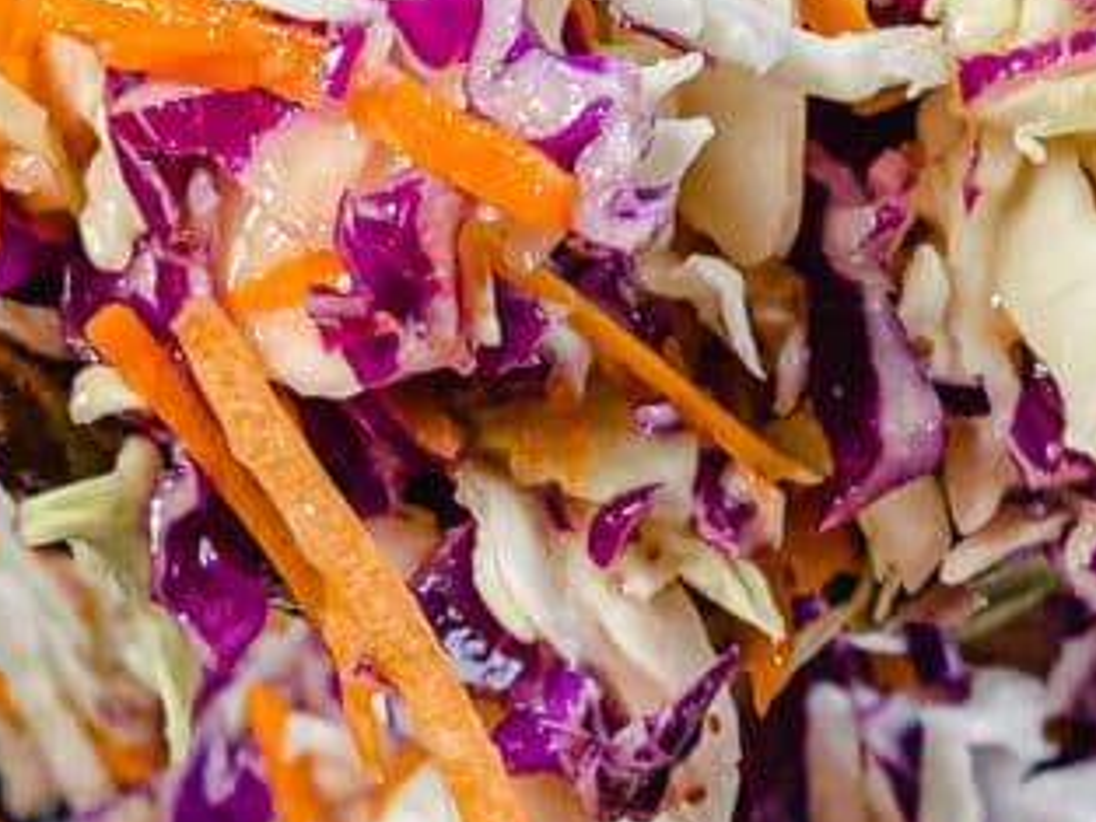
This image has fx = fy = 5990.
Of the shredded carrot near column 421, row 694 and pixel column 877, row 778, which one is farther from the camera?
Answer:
Pixel column 877, row 778
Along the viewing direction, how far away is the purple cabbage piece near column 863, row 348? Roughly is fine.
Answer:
42 centimeters
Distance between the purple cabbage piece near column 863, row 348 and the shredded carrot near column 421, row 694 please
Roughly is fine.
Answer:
4 centimeters
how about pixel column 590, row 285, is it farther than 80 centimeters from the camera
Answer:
No
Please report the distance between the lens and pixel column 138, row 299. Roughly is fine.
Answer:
40 centimeters
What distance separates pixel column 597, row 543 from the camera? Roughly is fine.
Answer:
41 centimeters
